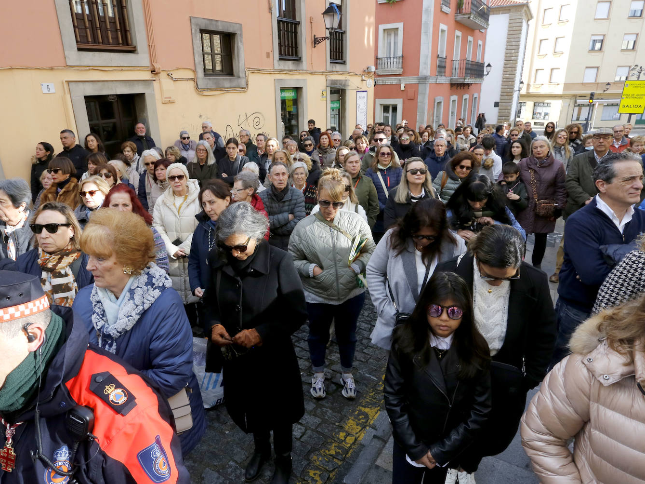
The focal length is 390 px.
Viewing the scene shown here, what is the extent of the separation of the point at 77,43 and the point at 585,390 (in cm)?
900

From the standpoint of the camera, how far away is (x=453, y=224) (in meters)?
3.24

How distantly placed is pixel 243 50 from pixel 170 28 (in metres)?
2.26

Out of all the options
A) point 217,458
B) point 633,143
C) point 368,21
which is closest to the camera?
point 217,458

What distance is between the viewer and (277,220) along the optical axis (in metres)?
4.76

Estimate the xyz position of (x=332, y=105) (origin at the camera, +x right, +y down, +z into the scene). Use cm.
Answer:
(39, -523, 1503)

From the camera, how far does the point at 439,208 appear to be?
2599 millimetres

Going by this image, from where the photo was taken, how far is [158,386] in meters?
1.67

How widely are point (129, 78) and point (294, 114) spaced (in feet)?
20.0

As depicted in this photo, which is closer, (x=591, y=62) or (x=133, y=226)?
(x=133, y=226)

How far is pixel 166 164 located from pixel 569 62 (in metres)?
48.6

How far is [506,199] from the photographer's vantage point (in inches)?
136

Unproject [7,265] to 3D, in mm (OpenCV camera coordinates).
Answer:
(-2368, 176, 2957)

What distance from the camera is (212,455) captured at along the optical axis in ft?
9.90

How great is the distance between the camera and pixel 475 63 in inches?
1052

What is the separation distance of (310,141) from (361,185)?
3.68 m

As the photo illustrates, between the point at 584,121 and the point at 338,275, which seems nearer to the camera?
the point at 338,275

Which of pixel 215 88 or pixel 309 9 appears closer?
pixel 215 88

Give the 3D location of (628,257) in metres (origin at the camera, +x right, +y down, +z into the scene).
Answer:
(1.73, 0.09, 2.20)

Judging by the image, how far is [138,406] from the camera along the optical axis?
1.39 m

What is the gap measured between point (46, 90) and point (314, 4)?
8.77m

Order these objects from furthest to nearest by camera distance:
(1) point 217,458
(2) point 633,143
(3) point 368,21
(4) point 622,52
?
(4) point 622,52 > (3) point 368,21 > (2) point 633,143 > (1) point 217,458

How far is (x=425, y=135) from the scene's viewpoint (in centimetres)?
1133
